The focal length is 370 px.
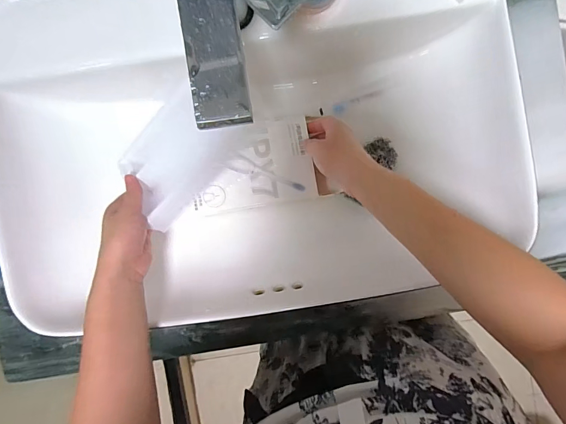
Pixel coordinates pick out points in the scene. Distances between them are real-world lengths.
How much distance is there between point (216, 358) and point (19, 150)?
1.228 meters

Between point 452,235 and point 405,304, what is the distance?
19.5cm

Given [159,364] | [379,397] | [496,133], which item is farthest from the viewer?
[159,364]

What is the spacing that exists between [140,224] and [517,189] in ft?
1.380

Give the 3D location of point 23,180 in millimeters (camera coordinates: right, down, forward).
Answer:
(-303, -37, 448)

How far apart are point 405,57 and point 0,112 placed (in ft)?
1.563

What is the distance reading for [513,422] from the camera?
374 millimetres

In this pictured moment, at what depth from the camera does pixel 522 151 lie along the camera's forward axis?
1.298ft

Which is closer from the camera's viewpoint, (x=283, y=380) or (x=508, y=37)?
(x=508, y=37)

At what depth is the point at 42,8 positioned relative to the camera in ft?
1.436

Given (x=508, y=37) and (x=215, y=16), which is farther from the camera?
(x=508, y=37)

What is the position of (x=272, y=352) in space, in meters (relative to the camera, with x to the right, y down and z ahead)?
(-0.016, 0.219, 0.575)

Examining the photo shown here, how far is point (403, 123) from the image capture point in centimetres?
47.7

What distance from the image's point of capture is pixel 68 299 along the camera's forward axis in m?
0.472

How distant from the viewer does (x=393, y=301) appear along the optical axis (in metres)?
0.480

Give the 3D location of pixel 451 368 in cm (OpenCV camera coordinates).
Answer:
(19.4, 18.0, 41.4)

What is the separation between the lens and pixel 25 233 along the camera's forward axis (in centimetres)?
44.8

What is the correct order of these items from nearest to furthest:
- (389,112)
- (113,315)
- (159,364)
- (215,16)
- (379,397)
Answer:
(215,16) → (379,397) → (113,315) → (389,112) → (159,364)

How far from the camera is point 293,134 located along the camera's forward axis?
477mm

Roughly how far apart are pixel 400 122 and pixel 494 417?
0.352 meters

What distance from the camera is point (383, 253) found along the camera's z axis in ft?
1.602

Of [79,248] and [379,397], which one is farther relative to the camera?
[79,248]

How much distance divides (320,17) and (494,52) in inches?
7.75
